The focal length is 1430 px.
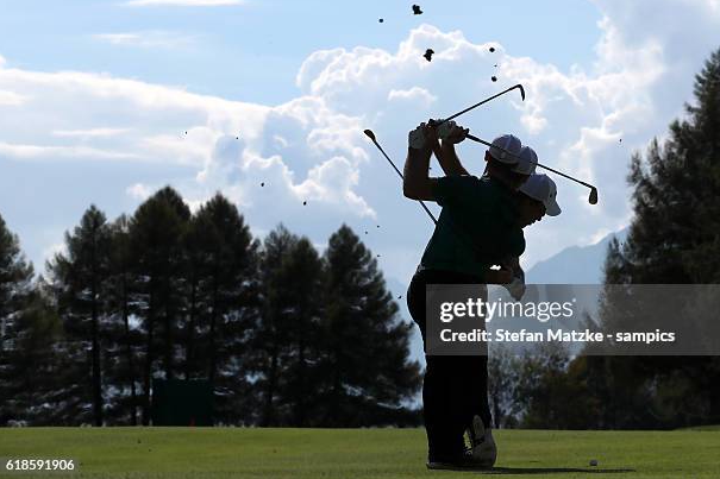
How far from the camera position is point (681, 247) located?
64.2m

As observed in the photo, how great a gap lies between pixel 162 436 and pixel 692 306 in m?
32.9

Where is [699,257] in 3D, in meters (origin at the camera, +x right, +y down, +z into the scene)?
(14.20, 0.75, 59.81)

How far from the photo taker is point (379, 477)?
11.5 meters

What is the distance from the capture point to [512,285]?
11586mm

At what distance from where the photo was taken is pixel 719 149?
65.2 metres

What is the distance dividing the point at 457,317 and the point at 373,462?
27.3 ft

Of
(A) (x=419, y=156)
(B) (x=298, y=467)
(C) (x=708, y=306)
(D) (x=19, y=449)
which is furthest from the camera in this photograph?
(C) (x=708, y=306)

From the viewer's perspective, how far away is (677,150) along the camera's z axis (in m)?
65.7

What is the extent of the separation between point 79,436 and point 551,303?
3782 cm

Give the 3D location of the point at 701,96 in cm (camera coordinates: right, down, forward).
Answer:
(1582, -662, 6618)

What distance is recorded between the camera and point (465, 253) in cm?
1103

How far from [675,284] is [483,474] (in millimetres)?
52933

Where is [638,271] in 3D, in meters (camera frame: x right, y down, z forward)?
(12.50, 1.44, 64.12)

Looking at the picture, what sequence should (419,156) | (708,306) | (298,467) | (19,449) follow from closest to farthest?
(419,156)
(298,467)
(19,449)
(708,306)

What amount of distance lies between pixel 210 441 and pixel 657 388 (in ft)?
142

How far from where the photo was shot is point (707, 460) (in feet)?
51.8

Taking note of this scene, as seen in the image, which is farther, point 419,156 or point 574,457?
point 574,457

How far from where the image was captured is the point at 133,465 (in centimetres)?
2475

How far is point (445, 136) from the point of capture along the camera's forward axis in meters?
10.9

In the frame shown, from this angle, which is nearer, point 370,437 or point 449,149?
point 449,149

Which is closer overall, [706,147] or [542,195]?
[542,195]

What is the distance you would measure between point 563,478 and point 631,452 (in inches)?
346
